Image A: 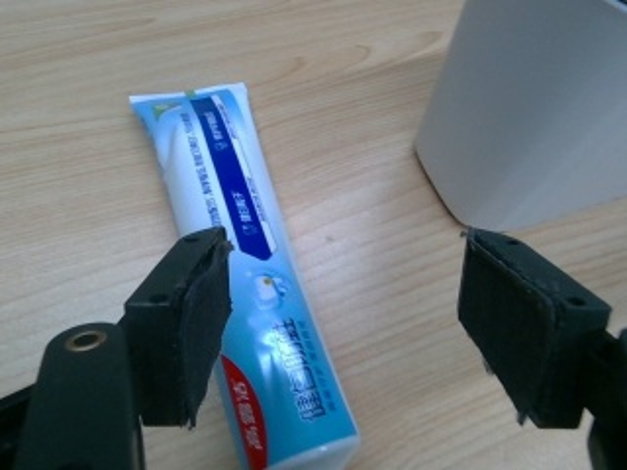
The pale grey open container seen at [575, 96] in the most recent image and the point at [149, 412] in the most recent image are 13.9 centimeters apart.
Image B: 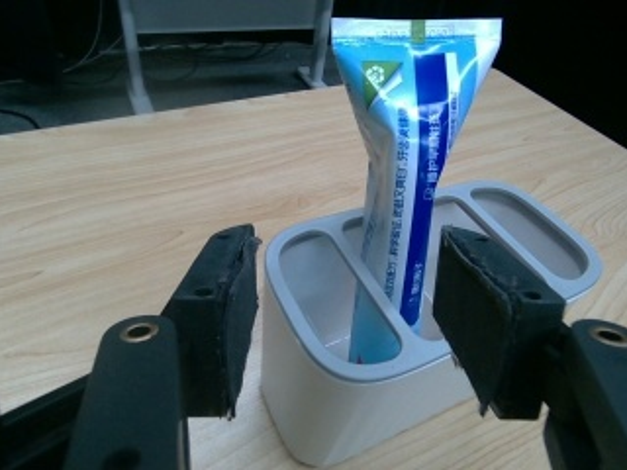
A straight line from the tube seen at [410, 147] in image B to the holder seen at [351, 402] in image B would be 9.5 centimeters long.
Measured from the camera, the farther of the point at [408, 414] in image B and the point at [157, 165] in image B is the point at [157, 165] in image B.
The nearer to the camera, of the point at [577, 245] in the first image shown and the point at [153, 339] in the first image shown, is the point at [153, 339] in the first image shown.
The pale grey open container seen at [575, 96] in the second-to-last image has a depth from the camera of 12.7 centimeters.
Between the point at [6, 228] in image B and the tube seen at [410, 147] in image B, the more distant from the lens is the point at [6, 228] in image B.
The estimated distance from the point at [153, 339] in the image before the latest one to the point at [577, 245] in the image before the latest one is 19.9 centimeters.
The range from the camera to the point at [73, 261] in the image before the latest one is 17.4 centimeters.
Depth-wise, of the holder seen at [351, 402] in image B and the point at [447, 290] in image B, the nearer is the point at [447, 290] in image B.
